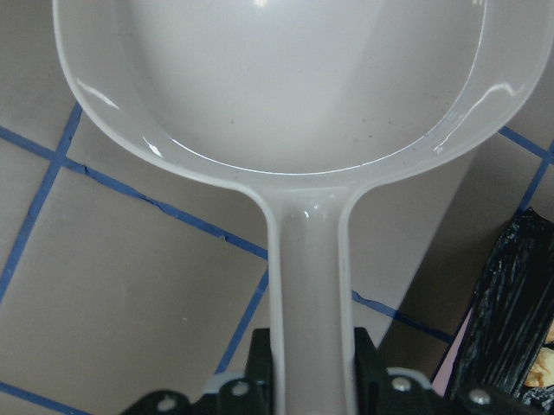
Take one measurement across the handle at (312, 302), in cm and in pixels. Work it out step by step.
Real span ≈ 2.9 cm
Opposite edges: (270, 304), (350, 301)
Apparent span = √((350 − 270)² + (304 − 301)²) = 80 px
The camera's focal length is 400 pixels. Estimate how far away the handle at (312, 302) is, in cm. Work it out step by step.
Depth = focal length × real span / apparent span = 400 × 2.9 / 80 = 14.5 cm
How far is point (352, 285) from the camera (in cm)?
44.6
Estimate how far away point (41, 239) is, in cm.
39.5
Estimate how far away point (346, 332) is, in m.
0.140
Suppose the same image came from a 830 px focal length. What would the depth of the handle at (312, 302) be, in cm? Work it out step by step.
Depth = focal length × real span / apparent span = 830 × 2.9 / 80 = 30.1 cm
